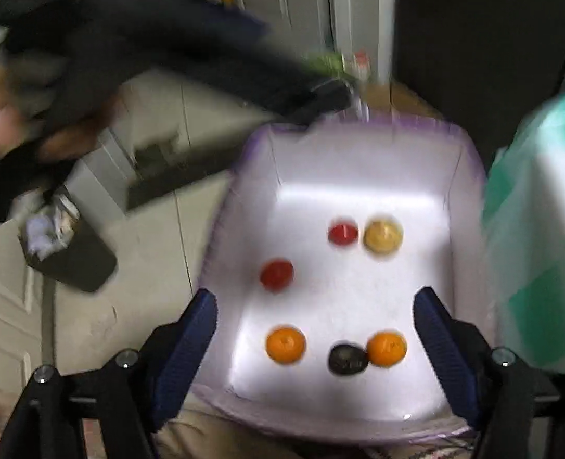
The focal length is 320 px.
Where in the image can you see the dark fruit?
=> <347, 358>
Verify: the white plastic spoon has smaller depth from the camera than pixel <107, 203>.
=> I can't answer that: there isn't a white plastic spoon in the photo.
